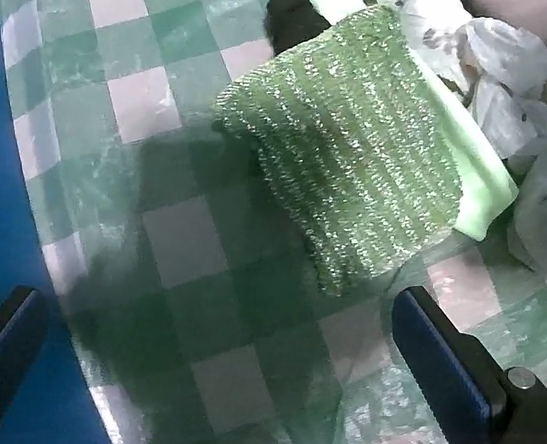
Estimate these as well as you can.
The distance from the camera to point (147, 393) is 6.6 inches.
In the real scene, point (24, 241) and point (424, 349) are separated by 6.5 inches, point to point.
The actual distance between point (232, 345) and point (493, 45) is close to 6.8 inches.
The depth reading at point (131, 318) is 6.8 inches.
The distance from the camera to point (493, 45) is 6.0 inches.
